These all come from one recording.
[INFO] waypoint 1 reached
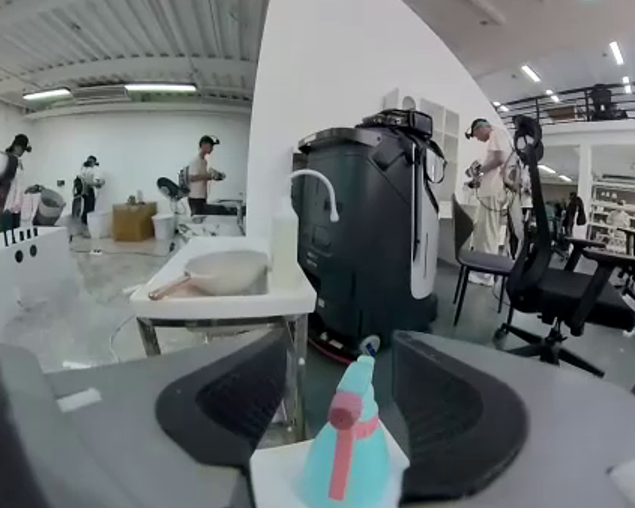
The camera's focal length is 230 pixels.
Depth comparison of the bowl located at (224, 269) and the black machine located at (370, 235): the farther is the black machine.
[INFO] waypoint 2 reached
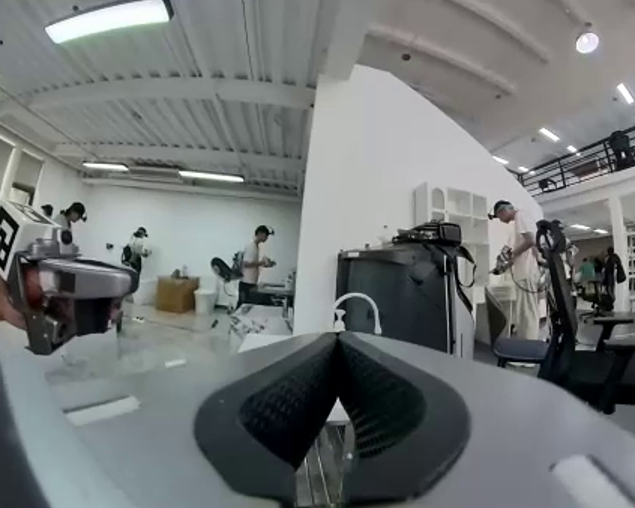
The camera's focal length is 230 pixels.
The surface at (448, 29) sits 3.030 m from the camera.
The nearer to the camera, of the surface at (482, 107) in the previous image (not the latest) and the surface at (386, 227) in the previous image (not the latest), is the surface at (386, 227) in the previous image (not the latest).
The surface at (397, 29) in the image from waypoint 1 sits 1.788 m from the camera.
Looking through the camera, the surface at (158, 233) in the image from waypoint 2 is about 4.355 m away.
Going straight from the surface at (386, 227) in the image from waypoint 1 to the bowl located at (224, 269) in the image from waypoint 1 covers 0.645 m.
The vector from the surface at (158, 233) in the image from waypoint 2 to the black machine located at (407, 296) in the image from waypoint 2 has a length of 5.104 m.
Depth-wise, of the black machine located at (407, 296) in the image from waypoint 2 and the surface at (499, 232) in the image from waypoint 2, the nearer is the black machine located at (407, 296) in the image from waypoint 2.
